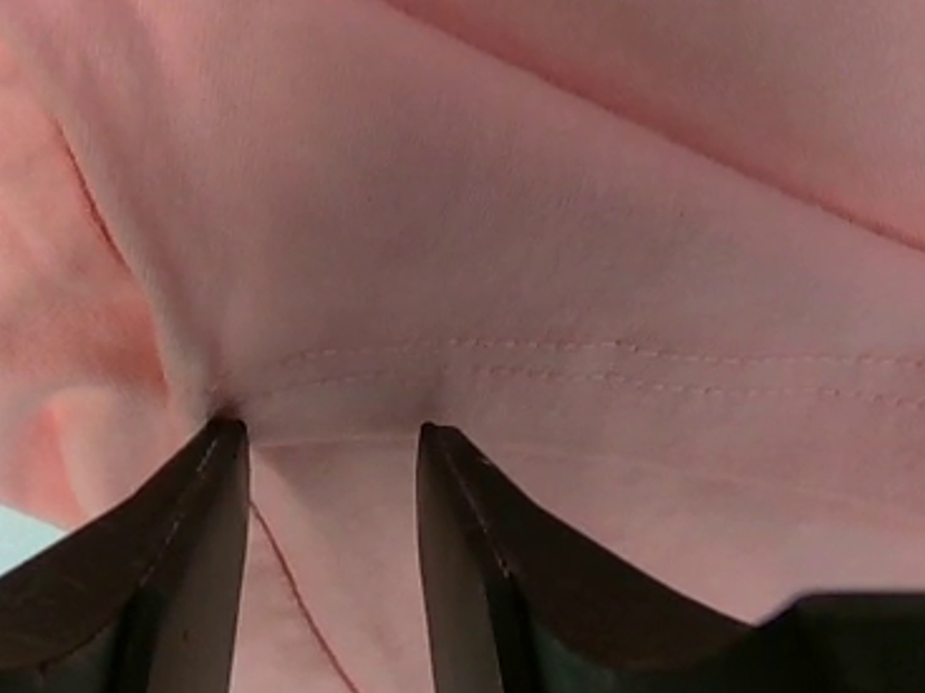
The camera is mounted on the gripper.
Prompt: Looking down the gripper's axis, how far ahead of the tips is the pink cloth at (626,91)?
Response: 2.0 centimeters

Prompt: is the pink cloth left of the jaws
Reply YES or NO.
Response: NO

